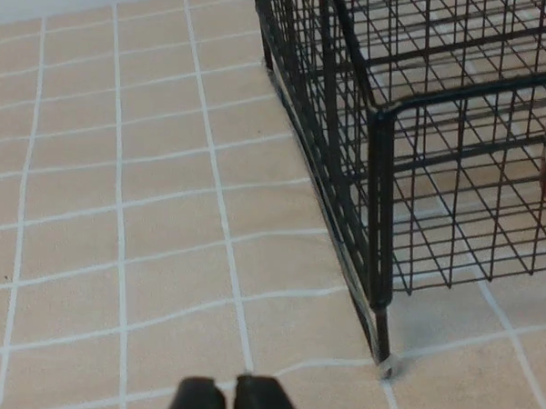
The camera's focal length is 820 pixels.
### I'd like the distance from the camera to point (187, 407). Report lengths in m.
0.102

### If you measured from the camera, would point (317, 280) or point (23, 93) be closer?
point (317, 280)

### Out of point (187, 1) and point (444, 319), which one is the farther away?
point (187, 1)

### how far away is point (187, 1) from point (187, 407)
Report lengths in m.
0.482

### Is point (58, 259) nearer than 0.24 metres to the camera or not? Write 1 for yes and 0 for no.
0

### If I'm looking through this camera, how far away is point (480, 173)? Report lengths in m.
0.378

### Based on this photo, what's the distance between point (444, 319) and point (317, 280)? Report lengths in m.
0.053

